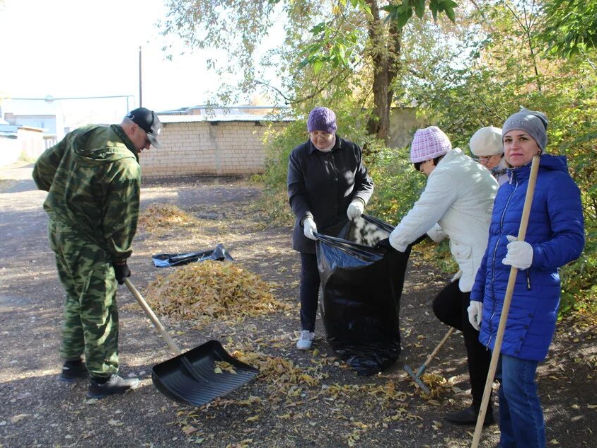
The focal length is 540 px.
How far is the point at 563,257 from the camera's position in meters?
2.05

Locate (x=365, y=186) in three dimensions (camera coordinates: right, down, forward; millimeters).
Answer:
(510, -286, 4078)

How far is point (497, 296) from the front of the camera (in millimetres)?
2331

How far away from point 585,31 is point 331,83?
7318 millimetres

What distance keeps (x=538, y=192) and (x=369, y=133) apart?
377 inches

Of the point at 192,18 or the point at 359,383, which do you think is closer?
the point at 359,383

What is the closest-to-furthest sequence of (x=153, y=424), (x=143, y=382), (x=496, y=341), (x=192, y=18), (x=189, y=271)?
(x=496, y=341) → (x=153, y=424) → (x=143, y=382) → (x=189, y=271) → (x=192, y=18)

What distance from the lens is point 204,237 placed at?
9.59 m

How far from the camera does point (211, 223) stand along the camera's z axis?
11.2 meters

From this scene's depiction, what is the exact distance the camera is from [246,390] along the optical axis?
3.47m

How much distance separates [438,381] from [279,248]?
5098 millimetres

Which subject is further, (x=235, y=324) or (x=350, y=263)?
(x=235, y=324)

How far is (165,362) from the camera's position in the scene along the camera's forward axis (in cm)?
329

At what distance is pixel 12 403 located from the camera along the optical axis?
3418 millimetres

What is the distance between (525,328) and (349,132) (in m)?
8.51

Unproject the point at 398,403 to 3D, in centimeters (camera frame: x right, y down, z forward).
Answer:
(61, 109, 327)

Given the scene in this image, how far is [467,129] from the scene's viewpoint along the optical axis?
5.30 metres

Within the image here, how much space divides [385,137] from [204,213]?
4501mm

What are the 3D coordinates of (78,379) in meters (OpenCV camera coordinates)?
(-1.48, 1.05, 3.65)

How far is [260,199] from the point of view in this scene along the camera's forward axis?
1394 cm

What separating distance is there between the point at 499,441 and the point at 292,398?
1271 mm

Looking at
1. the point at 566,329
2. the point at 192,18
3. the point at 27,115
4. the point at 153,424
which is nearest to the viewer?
the point at 153,424
